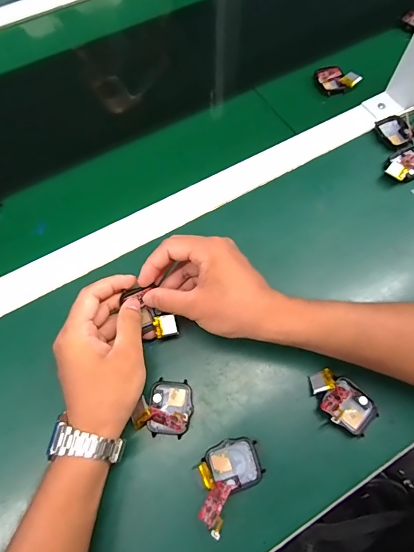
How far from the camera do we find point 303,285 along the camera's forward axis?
40.7 cm

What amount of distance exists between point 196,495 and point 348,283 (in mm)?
250

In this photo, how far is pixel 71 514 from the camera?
265 mm

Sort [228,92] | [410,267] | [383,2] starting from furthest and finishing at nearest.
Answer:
[228,92] > [383,2] > [410,267]

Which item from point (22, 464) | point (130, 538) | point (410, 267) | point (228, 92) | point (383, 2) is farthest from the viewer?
point (228, 92)

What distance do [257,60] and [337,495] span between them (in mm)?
823

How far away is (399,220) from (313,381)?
0.684ft

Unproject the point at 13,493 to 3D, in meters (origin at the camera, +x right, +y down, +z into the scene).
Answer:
(-0.167, 0.187, 0.334)

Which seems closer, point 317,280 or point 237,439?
point 237,439

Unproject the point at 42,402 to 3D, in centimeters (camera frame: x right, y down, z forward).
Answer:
(-15.8, 12.1, 36.7)

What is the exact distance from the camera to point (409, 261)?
1.302 feet

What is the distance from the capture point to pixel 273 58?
0.781 metres

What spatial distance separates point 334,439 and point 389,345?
10.3 cm

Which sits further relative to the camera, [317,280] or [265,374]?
[317,280]

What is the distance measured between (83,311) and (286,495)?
0.229m

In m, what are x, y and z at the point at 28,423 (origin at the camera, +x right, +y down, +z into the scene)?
(-0.167, 0.137, 0.358)

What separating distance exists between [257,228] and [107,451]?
0.845 feet

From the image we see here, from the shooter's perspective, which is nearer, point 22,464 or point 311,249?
point 22,464

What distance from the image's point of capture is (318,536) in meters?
0.378

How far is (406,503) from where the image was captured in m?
0.387

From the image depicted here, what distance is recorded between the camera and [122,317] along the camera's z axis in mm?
319

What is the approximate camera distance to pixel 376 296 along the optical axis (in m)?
0.386

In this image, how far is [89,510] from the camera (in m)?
0.278
